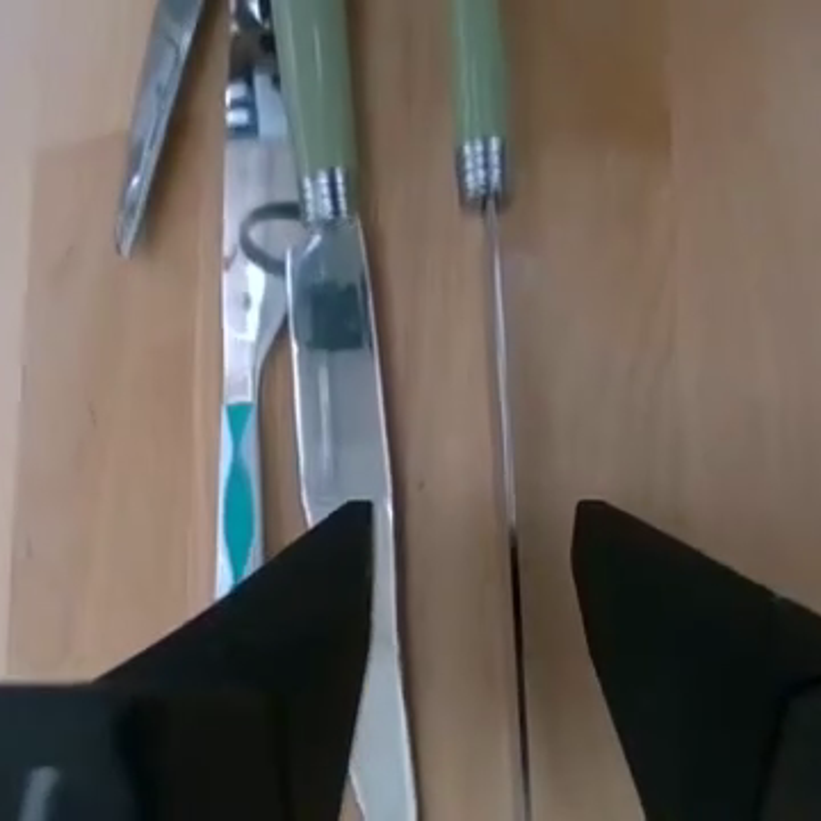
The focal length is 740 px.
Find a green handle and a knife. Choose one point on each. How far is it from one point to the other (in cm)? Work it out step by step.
Green handle: pixel (306, 99), depth ≈ 14.2 cm
Knife: pixel (334, 315), depth ≈ 13.6 cm
Difference across the image ≈ 4.3 cm
Depth difference = 14.2 − 13.6 = 0.6 cm
Total distance = √(difference across the image² + depth difference²) = √(4.3² + 0.6²) = 4.3 cm
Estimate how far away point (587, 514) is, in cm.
10.1
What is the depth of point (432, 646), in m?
0.127
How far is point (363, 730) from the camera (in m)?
0.128
